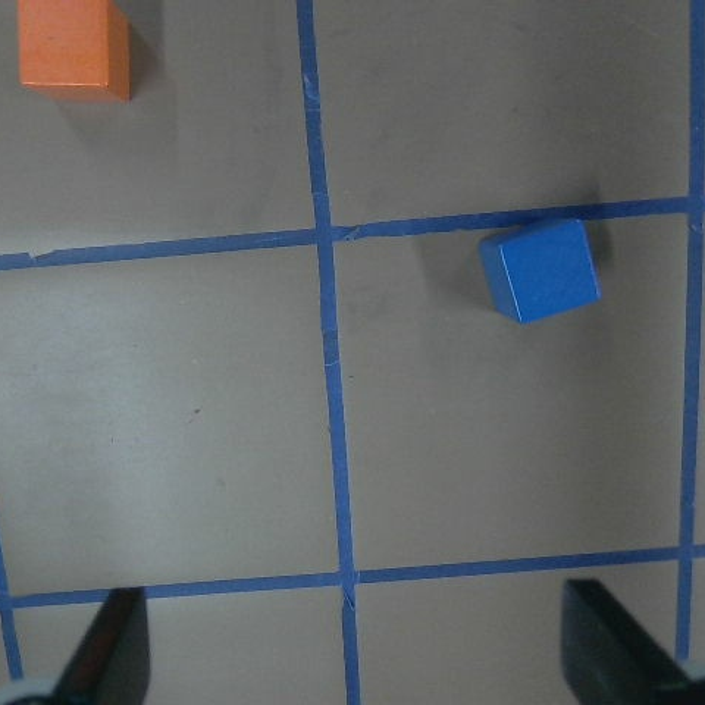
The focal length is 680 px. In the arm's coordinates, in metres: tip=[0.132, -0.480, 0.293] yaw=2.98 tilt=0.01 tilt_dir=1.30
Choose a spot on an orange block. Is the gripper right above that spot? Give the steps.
Orange block: at (72, 40)
Going straight down, the gripper lands at: (322, 389)
Gap right in the picture ≈ -0.133 m
Gap up in the picture ≈ 0.204 m
Picture right, in the arm's axes = (cos(yaw), sin(yaw)) = (cos(2.98), sin(2.98)) = (-0.987, 0.161)
Picture up, in the arm's axes = (-sin(yaw), cos(yaw)) = (-0.161, -0.987)
Move = gap right × picture right + gap up × picture up = -0.133 × (-0.987, 0.161) + 0.204 × (-0.161, -0.987) = (0.098, -0.223) m
New position = tip + move = (0.132, -0.480) + (0.098, -0.223) = (0.230, -0.703) m
Length of the move = √(0.098² + (-0.223)²) = 0.244 m
Lined up (within 0.02 m)? 0.244 ≥ 0.02, so no
